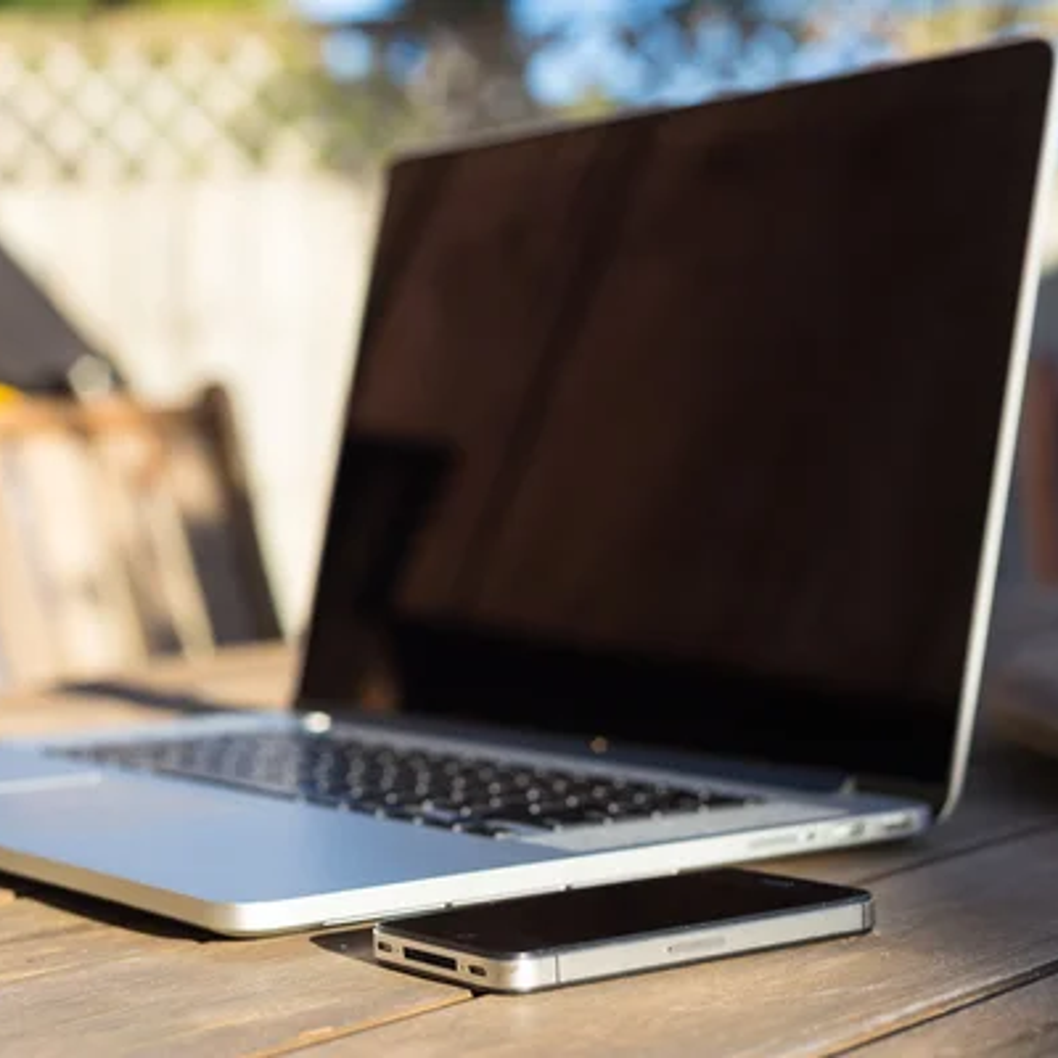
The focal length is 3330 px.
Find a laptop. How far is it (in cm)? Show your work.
Location: (599, 527)
Edges: (70, 887), (1043, 178)
Apparent span = √((1043 - 70)² + (887 - 178)²) = 1204 px
Actual span ≈ 40.2 cm
Distance from the camera = focal length · actual span / apparent span = 3330 · 40.2 / 1204 = 111.2 cm
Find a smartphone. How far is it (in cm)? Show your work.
Location: (617, 929)
Edges: (374, 956), (866, 903)
Apparent span = √((866 - 374)² + (956 - 903)²) = 495 px
Actual span ≈ 12.4 cm
Distance from the camera = focal length · actual span / apparent span = 3330 · 12.4 / 495 = 83.4 cm
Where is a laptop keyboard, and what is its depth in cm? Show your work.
Location: (411, 781)
Edges: (51, 749), (749, 802)
Apparent span = √((749 - 51)² + (802 - 749)²) = 700 px
Actual span ≈ 21.7 cm
Distance from the camera = focal length · actual span / apparent span = 3330 · 21.7 / 700 = 103.2 cm
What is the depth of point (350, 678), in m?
1.279
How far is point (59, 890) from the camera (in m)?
0.936
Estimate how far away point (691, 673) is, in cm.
112.7
